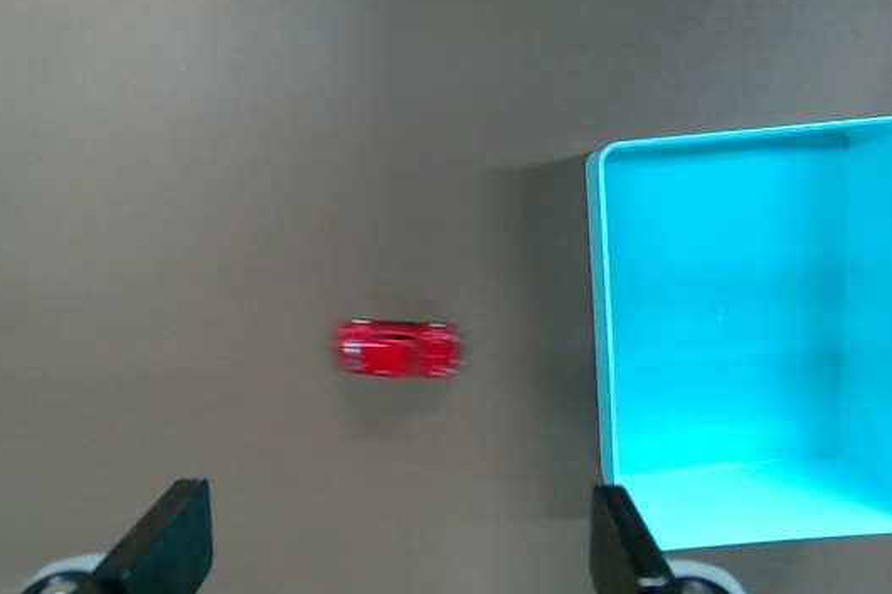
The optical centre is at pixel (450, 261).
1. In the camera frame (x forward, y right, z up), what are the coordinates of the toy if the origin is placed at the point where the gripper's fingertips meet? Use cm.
(38.9, -3.5, -1.3)
